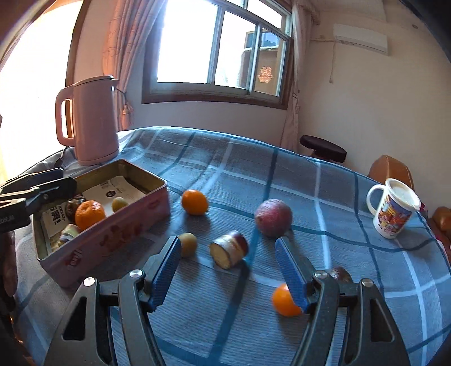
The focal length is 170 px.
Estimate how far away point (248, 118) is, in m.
1.727
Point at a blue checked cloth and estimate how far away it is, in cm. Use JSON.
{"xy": [216, 317], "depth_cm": 13.1}
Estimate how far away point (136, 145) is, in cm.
42.5
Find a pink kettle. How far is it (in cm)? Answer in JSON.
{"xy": [94, 140], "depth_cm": 33.4}
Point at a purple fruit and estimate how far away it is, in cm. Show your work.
Position in the image: (273, 215)
Edge pixels: (260, 231), (286, 204)
Apparent size = √((286 − 260)² + (231 − 204)²) = 37 px
Actual size ≈ 4.9 cm
Depth = focal length × actual size / apparent size = 170 × 4.9 / 37 = 22.5 cm
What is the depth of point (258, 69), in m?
1.570
